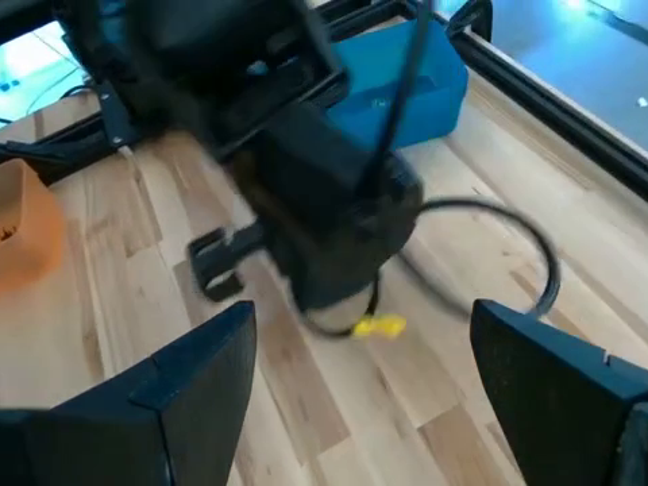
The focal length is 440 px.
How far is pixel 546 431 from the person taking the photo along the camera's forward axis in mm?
76

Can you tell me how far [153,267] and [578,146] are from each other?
0.440 meters

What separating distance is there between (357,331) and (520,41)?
6.296 feet

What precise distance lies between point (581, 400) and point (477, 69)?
521 millimetres

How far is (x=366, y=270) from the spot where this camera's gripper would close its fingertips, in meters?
0.132

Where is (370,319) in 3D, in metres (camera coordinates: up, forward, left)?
(-0.065, 0.372, -0.040)

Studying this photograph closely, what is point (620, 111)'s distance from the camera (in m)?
1.521

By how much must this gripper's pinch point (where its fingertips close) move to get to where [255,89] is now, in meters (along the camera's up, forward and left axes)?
(0.088, 0.091, 0.043)

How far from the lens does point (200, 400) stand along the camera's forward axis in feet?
0.232

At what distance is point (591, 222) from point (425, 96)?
0.187 metres

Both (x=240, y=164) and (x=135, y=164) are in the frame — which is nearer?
(x=240, y=164)

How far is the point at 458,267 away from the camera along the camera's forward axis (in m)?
0.380

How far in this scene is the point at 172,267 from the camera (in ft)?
1.464

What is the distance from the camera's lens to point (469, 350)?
0.340 metres

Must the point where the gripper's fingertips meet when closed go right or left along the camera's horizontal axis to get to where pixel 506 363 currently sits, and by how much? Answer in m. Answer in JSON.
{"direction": "right", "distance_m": 0.025}

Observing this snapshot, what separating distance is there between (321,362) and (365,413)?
54mm

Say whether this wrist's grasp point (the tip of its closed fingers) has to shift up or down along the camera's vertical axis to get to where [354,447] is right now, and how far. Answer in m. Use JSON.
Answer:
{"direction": "down", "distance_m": 0.131}

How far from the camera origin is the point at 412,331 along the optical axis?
35.8cm

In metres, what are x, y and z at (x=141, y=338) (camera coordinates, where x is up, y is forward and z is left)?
(-0.089, 0.408, 0.170)

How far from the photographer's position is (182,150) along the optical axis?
545mm

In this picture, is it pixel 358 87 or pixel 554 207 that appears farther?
pixel 358 87

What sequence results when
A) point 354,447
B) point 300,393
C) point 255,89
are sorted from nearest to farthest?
point 255,89 < point 354,447 < point 300,393

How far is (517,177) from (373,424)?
266 millimetres

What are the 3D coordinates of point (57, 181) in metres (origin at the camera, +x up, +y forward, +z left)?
(0.079, 0.563, 0.343)

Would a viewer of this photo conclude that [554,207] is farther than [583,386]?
Yes

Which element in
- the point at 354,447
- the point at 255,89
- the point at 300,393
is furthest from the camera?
the point at 300,393

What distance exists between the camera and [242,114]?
197 mm
